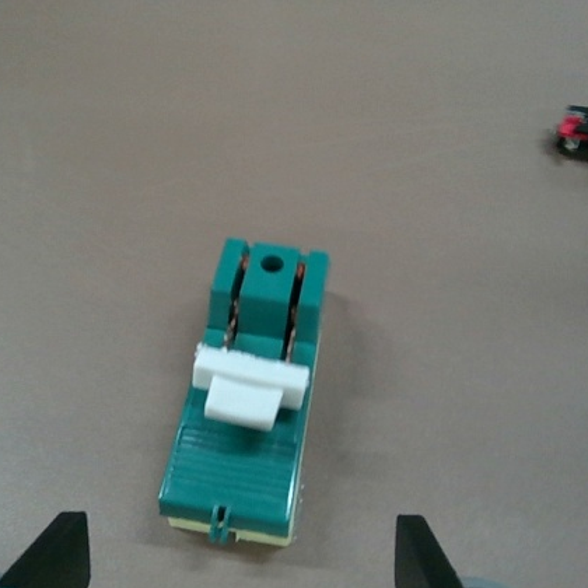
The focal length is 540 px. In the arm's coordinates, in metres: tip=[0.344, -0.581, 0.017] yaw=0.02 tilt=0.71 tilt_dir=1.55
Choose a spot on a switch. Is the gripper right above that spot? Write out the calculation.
Switch: at (248, 394)
Going straight down, the gripper lands at: (244, 569)
Offset right in the picture ≈ 0.001 m
Offset up in the picture ≈ 0.043 m
Picture right, in the arm's axes = (cos(yaw), sin(yaw)) = (cos(0.02), sin(0.02)) = (1.000, 0.020)
Picture up, in the arm's axes = (-sin(yaw), cos(yaw)) = (-0.020, 1.000)
Move = offset right · picture right + offset up · picture up = 0.001 · (1.000, 0.020) + 0.043 · (-0.020, 1.000) = (0.000, 0.043) m
New position = tip + move = (0.344, -0.581) + (0.000, 0.043) = (0.344, -0.538) m
Distance to move = √(0.000² + 0.043²) = 0.043 m
Lined up (within 0.02 m)? 0.043 ≥ 0.02, so no
